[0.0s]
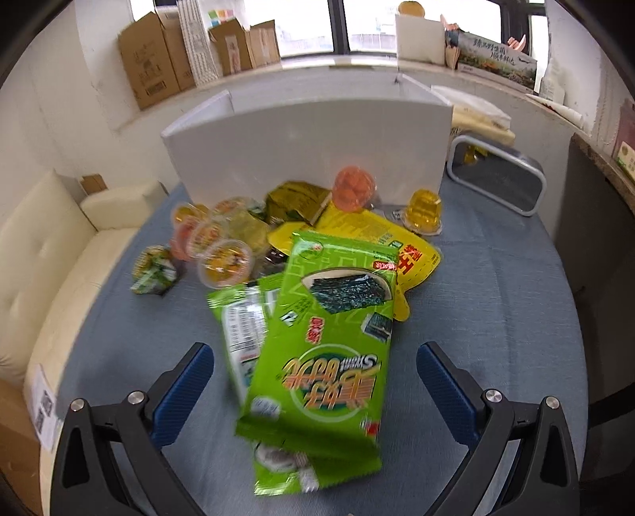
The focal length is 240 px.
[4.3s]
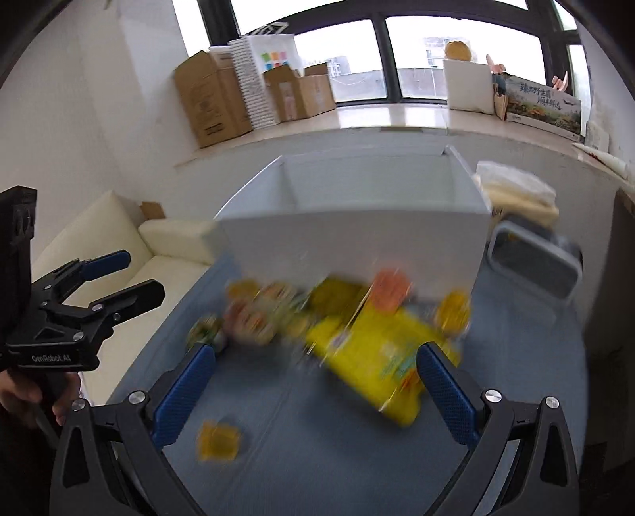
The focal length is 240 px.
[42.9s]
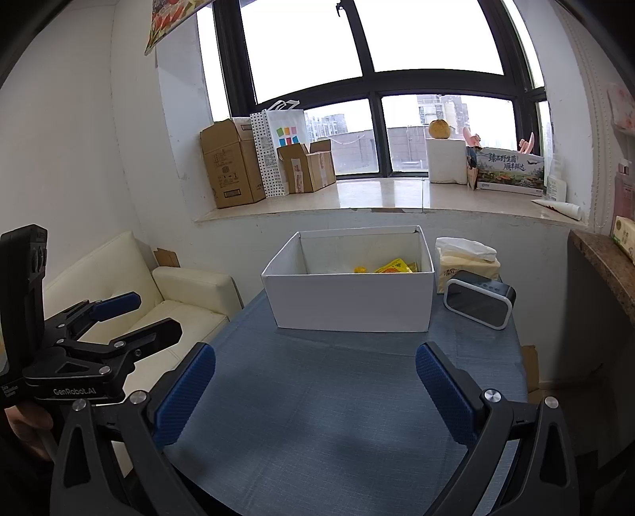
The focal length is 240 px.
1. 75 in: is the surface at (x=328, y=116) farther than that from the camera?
no
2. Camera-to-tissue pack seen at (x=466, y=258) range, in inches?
That's 15.9 in.
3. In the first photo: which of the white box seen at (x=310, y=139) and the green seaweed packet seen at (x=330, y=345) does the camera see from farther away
The white box is more distant.
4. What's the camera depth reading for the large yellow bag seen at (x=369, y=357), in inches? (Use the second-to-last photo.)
Approximately 7.7 in.
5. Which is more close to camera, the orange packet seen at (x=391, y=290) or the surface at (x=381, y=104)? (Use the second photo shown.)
The orange packet seen at (x=391, y=290) is nearer the lens.
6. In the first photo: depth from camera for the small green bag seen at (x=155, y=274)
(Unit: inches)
The camera is 7.7 in from the small green bag seen at (x=155, y=274).
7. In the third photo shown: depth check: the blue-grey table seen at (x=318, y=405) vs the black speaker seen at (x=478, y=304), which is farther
That's the black speaker.
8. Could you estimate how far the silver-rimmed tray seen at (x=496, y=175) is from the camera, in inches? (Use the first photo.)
Its depth is about 9.4 in.
